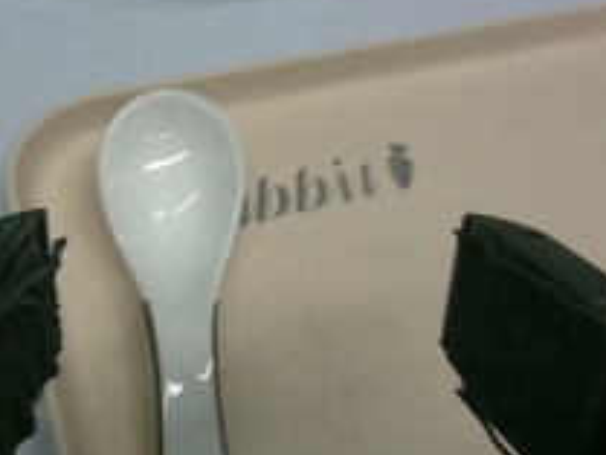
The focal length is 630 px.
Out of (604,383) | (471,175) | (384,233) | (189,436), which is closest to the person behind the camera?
(604,383)

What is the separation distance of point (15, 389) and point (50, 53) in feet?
0.618

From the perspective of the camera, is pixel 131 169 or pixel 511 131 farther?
pixel 511 131

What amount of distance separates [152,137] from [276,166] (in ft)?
0.142

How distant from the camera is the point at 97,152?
0.199m

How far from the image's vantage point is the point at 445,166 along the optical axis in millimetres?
224

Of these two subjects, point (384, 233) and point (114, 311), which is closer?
point (114, 311)

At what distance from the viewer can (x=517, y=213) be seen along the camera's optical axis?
21.7 centimetres

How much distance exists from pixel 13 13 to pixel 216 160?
0.405ft

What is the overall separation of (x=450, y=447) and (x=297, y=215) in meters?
0.078

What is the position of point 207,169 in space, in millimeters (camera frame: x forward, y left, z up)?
(192, 30, 18)

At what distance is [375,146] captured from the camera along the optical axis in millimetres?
224

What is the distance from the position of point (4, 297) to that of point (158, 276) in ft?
0.324

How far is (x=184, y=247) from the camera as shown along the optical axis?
0.593 feet

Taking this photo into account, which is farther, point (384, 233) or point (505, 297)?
point (384, 233)

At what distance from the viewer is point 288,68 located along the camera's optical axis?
0.745ft

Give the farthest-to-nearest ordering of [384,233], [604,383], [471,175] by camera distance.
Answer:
[471,175], [384,233], [604,383]

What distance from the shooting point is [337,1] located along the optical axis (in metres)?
0.279

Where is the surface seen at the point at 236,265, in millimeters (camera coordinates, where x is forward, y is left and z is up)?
(185, 20, -11)

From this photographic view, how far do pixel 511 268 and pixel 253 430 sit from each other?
0.292ft

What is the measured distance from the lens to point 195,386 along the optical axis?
159 mm

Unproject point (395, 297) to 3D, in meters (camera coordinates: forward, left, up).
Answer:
(0.189, -0.026, -0.020)

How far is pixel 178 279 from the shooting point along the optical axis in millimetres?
176
